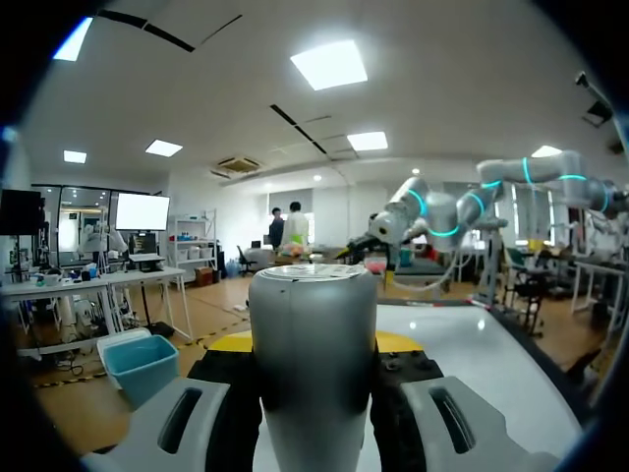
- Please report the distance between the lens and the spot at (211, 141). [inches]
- Somewhere near 108.9 in.
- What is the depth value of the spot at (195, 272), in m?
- 3.928 m or so.
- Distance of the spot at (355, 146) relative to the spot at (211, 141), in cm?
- About 242.6 cm, straight-line.
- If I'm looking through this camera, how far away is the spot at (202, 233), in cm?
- The depth is 452.9 cm.
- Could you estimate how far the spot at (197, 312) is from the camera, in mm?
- About 2461 mm from the camera.
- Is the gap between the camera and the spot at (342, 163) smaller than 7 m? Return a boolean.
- True
